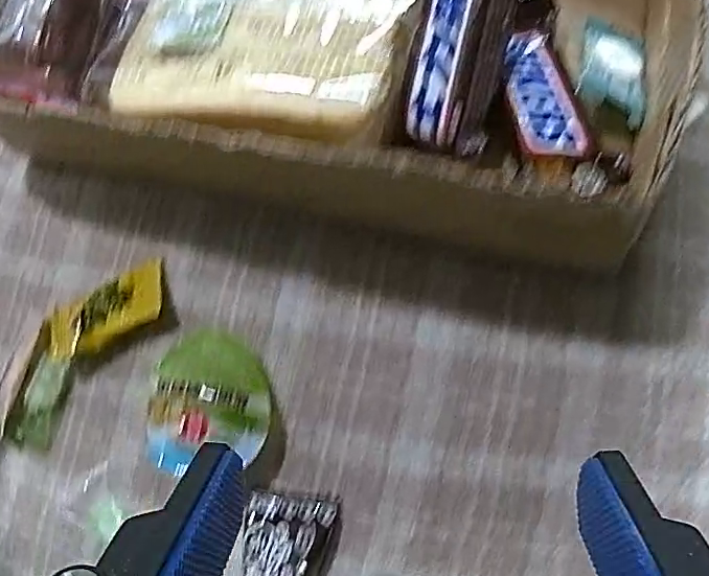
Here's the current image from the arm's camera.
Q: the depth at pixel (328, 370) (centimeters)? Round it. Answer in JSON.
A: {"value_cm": 20}
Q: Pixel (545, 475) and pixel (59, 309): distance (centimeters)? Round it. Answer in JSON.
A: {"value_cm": 18}
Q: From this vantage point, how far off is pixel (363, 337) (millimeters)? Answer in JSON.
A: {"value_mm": 205}
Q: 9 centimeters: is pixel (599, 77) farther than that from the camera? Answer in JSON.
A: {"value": true}
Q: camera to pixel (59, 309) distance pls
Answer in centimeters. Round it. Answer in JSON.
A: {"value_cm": 23}
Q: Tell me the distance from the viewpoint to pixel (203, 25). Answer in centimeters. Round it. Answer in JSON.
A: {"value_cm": 21}
